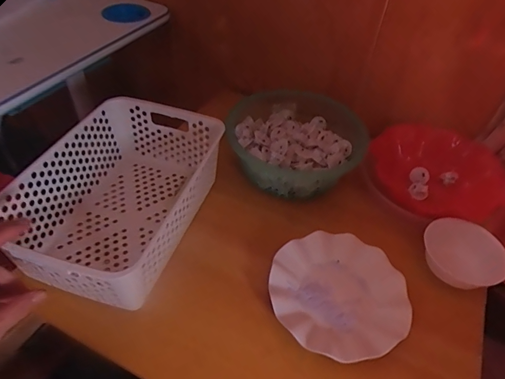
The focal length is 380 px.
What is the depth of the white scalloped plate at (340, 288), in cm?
51.6
